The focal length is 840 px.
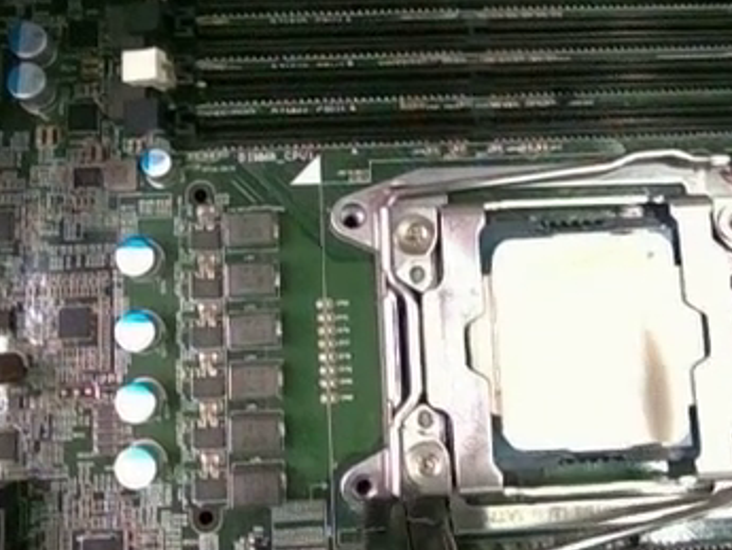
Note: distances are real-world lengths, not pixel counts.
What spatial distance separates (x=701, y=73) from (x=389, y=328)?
9.1 cm

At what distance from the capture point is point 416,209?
179 millimetres

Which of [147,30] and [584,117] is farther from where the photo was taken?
[584,117]

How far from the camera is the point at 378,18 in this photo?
185 mm

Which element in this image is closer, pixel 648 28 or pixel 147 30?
pixel 147 30

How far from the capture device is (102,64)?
0.182m

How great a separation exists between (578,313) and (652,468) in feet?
0.117

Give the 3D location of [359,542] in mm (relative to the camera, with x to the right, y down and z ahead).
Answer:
(-1, 55, 177)

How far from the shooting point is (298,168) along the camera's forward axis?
183 mm

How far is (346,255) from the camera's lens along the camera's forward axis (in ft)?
0.598

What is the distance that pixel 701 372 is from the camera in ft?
0.581

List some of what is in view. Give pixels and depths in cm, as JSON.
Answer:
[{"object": "cpu", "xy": [588, 336], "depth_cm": 17.6}]

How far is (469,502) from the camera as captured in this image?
177 mm

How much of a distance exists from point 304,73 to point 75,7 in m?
0.054

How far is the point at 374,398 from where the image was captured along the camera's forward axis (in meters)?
0.180

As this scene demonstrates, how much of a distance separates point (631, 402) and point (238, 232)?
8.8 centimetres

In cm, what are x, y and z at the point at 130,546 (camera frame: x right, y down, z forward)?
(-4.8, 5.5, 17.5)
